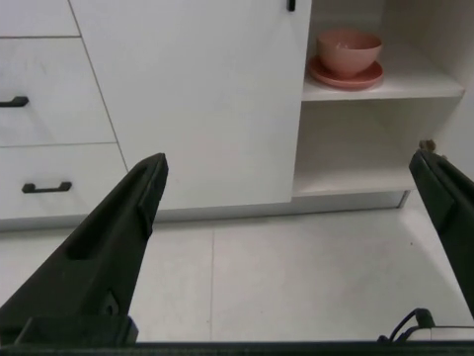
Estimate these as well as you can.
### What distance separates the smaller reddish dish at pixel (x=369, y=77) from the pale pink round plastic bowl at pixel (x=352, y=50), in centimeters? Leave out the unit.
7.5

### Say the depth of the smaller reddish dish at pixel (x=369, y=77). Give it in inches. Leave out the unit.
27.6

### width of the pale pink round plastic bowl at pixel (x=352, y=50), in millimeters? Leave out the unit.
126

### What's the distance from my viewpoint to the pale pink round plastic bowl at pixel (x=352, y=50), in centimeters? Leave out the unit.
66.0

